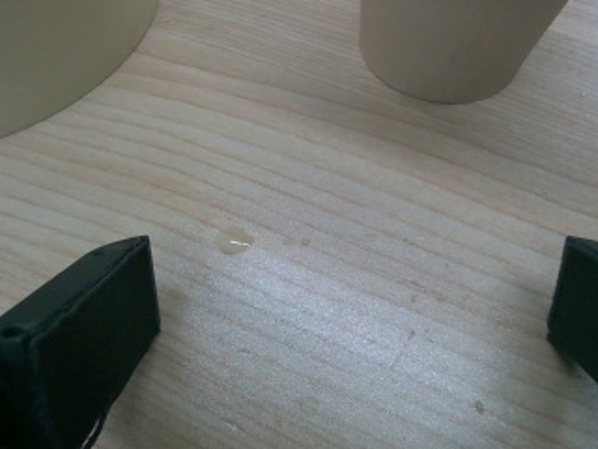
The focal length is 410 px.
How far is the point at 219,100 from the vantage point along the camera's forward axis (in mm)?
131

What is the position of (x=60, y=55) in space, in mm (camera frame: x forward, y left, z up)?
(121, 69, 49)

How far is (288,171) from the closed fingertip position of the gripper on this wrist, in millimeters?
30

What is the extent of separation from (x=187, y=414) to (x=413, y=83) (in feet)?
0.358

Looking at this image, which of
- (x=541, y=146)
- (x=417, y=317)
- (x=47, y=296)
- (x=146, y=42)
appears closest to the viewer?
(x=47, y=296)

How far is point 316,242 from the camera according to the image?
10.8 cm

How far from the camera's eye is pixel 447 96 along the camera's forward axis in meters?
0.124

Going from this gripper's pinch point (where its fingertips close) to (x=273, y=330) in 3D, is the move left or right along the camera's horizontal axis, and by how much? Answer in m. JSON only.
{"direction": "left", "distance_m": 0.020}

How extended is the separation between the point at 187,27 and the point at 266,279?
100 millimetres

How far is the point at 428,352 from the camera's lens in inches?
3.72

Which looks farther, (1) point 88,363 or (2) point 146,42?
(2) point 146,42

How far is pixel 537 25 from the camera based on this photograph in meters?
0.102

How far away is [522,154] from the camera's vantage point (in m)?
0.118

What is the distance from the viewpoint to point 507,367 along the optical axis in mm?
92

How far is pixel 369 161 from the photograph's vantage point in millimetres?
118

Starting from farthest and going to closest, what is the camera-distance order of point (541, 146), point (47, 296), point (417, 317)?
point (541, 146)
point (417, 317)
point (47, 296)

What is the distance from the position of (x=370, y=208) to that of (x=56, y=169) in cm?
9.2

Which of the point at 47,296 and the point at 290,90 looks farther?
the point at 290,90

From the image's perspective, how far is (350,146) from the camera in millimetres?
121

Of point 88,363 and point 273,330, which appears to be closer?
point 88,363

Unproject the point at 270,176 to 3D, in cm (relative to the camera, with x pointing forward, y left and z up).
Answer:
(11.8, 0.8, 1.4)

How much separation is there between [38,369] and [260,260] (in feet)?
0.190

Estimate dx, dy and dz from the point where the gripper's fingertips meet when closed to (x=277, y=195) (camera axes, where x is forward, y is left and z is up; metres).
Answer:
(0.003, 0.020, 0.017)

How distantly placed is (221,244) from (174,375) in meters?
0.034

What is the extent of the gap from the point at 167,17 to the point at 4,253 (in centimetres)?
9.7

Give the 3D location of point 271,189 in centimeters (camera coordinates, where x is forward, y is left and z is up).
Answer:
(11.6, 0.8, 1.0)

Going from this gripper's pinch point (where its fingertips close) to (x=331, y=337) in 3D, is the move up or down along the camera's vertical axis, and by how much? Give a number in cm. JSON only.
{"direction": "down", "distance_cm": 1.9}
